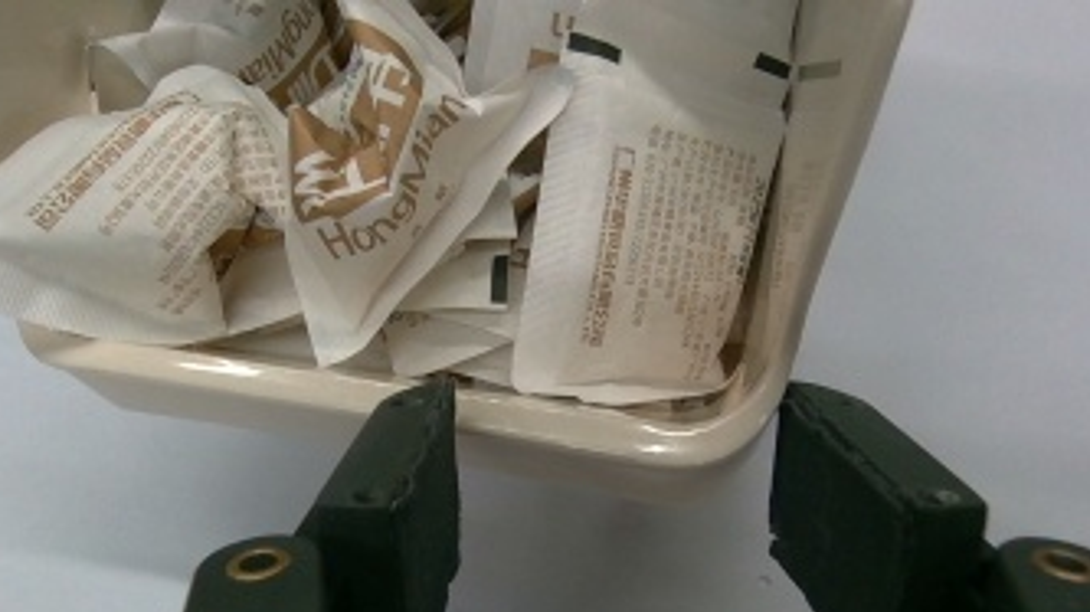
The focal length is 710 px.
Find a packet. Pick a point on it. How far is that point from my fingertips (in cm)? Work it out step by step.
Where the fingertips would meet: pixel (614, 447), depth ≈ 11.2 cm
Packet: pixel (70, 240), depth ≈ 10.2 cm
Ahead = object depth − fingertip depth = 10.2 − 11.2 = -1.0 cm
Right of the fingertips ≈ -8.0 cm
Down from the fingertips ≈ -3.1 cm
Total distance = √(ahead² + right² + down²) = √((-1.0)² + (-8.0)² + (-3.1)²) = 8.6 cm
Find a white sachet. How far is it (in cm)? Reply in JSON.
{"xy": [404, 145], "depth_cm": 11.3}
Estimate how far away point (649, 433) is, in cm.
10.7
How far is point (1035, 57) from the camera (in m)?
0.23
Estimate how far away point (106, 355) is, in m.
0.12
